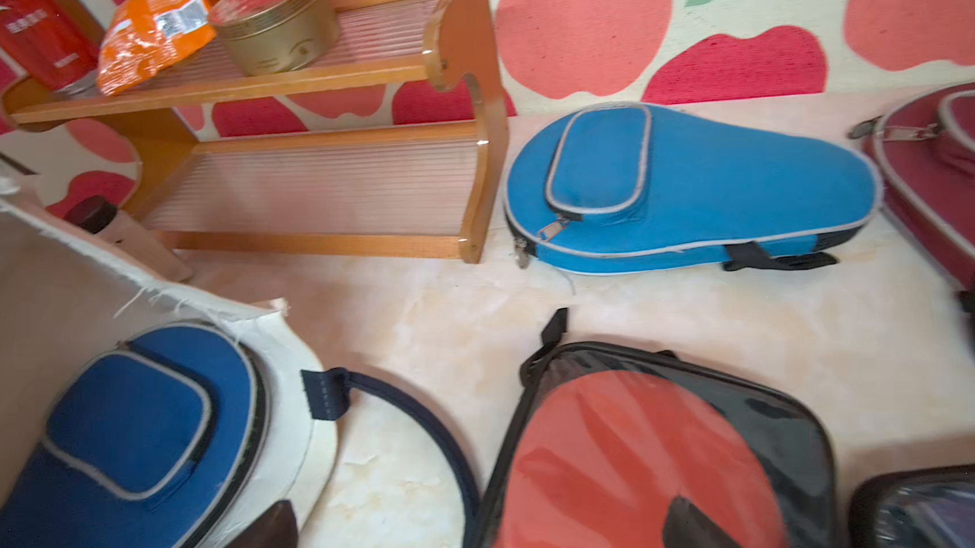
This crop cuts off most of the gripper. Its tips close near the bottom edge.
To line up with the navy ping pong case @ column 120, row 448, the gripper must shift left.
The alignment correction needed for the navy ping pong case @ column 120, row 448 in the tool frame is 27.7 cm to the left and 13.7 cm down.
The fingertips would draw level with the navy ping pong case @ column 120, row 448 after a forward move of 15.4 cm.
